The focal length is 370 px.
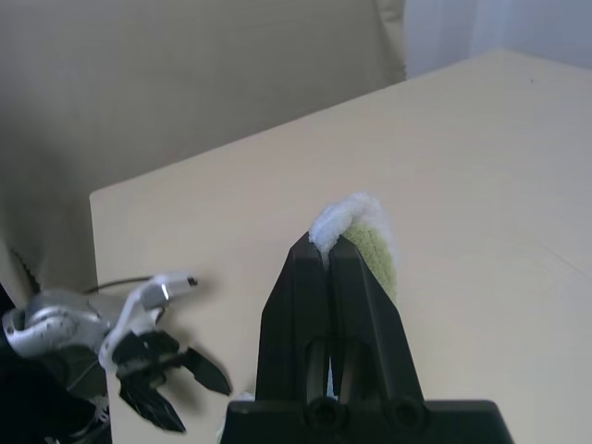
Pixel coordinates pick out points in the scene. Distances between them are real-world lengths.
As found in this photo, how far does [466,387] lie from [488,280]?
0.148 meters

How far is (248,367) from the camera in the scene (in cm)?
43.1

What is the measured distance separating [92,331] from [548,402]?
18.56 inches

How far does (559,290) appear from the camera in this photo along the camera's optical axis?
1.407ft

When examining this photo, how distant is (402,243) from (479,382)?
8.22 inches

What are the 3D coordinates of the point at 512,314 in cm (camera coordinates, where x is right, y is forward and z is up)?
(25.7, 41.8, -10.7)

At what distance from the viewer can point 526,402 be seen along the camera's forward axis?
348 mm

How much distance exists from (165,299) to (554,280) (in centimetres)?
48.0

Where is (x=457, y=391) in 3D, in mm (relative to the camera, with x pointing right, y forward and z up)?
(170, 369, -174)

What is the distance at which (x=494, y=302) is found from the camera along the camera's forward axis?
436 millimetres

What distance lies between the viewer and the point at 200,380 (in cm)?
41.5

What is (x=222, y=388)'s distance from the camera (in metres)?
0.411

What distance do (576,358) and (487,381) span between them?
92mm

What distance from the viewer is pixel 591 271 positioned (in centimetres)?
44.1

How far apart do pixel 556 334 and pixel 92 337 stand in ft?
1.662

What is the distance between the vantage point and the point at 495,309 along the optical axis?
42.8cm

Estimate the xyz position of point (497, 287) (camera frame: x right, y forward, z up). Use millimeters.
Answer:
(257, 450, -82)

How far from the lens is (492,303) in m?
0.434
